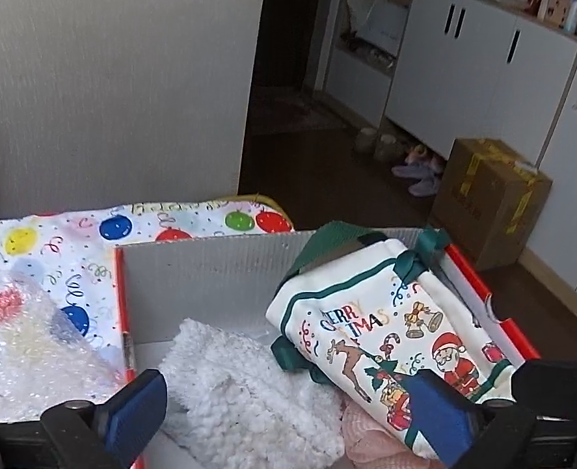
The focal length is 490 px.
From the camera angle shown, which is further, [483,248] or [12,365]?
[483,248]

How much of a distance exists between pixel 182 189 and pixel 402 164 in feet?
4.75

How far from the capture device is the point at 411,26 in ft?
7.58

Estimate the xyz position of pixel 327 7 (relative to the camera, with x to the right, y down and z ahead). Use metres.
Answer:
(0.244, -1.435, 2.835)

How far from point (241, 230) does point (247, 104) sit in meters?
0.86

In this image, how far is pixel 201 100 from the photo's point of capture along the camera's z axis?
1.26m

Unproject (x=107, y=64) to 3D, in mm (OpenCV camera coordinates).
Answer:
(-440, -419, 1085)

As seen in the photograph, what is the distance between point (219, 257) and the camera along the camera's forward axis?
0.38m

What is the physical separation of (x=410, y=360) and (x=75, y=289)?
31.7 cm

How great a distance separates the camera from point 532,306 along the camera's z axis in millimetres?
1734

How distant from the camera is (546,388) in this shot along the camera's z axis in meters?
0.14

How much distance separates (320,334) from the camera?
0.34 metres

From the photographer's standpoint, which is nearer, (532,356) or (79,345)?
(532,356)

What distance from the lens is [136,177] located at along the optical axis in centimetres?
130.3

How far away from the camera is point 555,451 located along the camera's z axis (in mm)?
81

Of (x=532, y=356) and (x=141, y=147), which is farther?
(x=141, y=147)

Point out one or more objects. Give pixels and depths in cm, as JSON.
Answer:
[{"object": "fluffy white cloth", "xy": [248, 414], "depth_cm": 29.8}, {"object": "box", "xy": [190, 283], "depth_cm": 38.0}]

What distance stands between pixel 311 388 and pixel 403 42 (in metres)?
2.41
